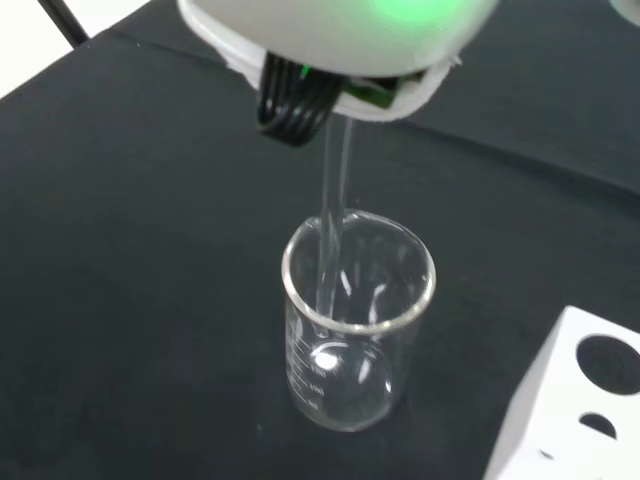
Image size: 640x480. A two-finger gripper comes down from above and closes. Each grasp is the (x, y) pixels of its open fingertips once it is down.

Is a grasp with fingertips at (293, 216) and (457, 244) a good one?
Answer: No

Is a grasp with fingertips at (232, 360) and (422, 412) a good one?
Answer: No

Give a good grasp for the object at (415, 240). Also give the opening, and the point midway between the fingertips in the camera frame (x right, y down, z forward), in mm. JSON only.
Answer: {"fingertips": [[262, 291], [449, 317]], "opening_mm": 89, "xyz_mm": [15, 30, 290]}

